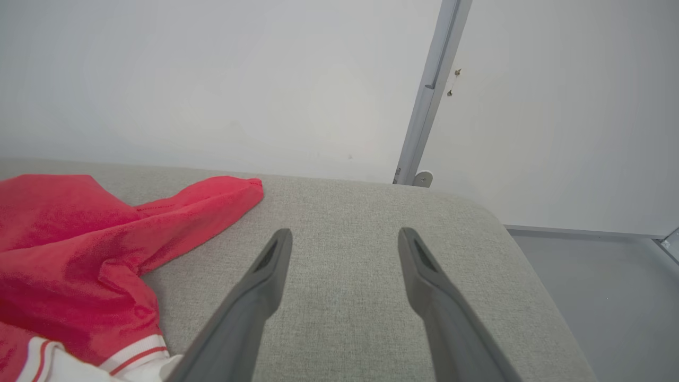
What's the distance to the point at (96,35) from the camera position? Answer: 37.6 cm
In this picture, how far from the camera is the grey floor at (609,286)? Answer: 72.2 cm
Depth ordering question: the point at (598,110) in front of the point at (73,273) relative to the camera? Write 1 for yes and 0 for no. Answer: 0
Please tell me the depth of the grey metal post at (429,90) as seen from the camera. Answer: 50.5 cm
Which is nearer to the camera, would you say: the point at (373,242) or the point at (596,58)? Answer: The point at (373,242)
